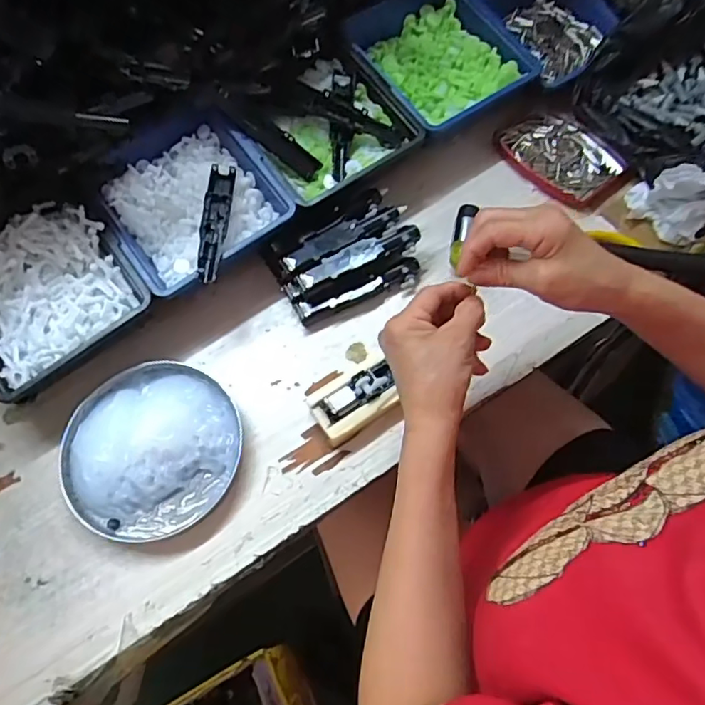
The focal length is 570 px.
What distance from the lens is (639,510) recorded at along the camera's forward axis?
0.32 meters

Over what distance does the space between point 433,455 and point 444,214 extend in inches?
11.15

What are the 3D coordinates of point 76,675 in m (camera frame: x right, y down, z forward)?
(-0.199, 0.233, 0.407)

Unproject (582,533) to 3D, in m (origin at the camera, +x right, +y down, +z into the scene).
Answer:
(0.123, 0.097, 0.304)

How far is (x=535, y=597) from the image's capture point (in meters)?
0.27

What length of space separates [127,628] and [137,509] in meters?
0.09

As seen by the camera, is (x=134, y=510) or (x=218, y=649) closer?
(x=134, y=510)

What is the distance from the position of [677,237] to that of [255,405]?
41.2 centimetres

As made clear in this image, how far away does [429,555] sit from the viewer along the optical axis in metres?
0.35

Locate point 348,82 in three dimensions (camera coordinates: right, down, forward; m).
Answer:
(-0.004, -0.266, 0.558)

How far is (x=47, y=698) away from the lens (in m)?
0.40

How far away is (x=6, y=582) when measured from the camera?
433 mm

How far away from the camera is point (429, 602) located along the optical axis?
1.126 feet

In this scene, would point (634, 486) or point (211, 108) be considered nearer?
point (634, 486)

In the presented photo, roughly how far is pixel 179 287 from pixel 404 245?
0.20 m

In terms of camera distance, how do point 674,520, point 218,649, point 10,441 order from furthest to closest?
point 218,649 > point 10,441 > point 674,520

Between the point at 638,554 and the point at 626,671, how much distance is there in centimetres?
8.6

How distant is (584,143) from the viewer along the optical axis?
579 millimetres

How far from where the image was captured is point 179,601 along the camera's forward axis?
0.42m

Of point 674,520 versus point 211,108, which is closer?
point 674,520

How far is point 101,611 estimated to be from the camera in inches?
16.69

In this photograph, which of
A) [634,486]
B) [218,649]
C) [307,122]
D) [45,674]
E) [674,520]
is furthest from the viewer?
[218,649]

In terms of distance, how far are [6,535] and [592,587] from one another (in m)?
0.43
